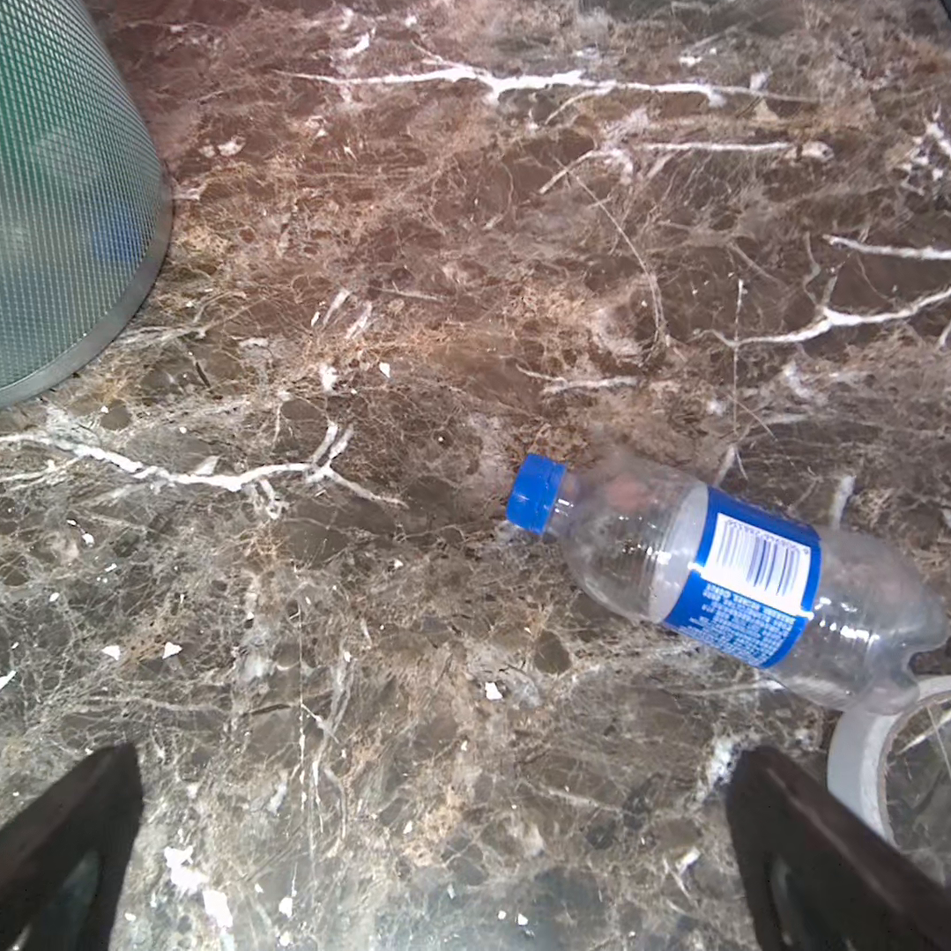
To help a person at the camera spot the blue cap at (540,475), should I tell them it's right or left of the bottle at (793,596)? Left
To open up the sideways distance to the bottle at (793,596), should the arm shift right or left as seen by the wrist camera? Left
